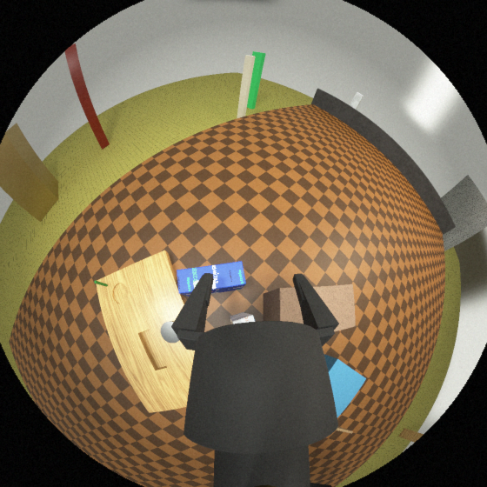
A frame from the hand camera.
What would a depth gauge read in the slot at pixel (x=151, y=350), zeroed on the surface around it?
roughly 1.2 cm
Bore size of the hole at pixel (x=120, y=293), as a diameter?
roughly 3.0 cm
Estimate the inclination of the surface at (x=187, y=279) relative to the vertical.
roughly 90°
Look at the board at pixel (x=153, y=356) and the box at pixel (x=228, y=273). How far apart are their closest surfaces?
roughly 0.7 cm
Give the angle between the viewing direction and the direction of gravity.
roughly 23°
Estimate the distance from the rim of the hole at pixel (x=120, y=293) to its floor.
roughly 0.3 cm
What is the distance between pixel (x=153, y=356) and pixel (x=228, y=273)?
roughly 16.4 cm
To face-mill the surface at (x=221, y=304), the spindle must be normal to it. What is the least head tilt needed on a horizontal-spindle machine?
roughly 90°
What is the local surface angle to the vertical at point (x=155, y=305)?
roughly 90°
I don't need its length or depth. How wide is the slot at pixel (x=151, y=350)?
roughly 2.0 cm
